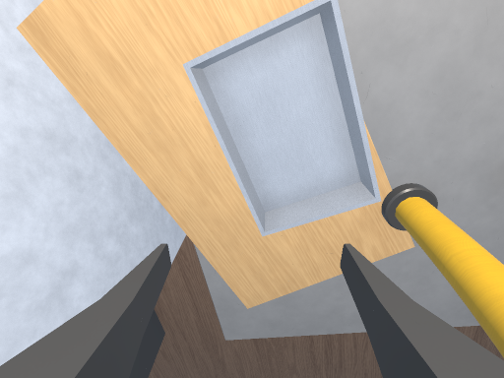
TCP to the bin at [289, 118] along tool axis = 12 inches
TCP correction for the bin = 2 inches to the right / 1 inch up
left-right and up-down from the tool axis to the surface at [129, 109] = 8 inches to the left / 2 inches up
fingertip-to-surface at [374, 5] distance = 15 inches
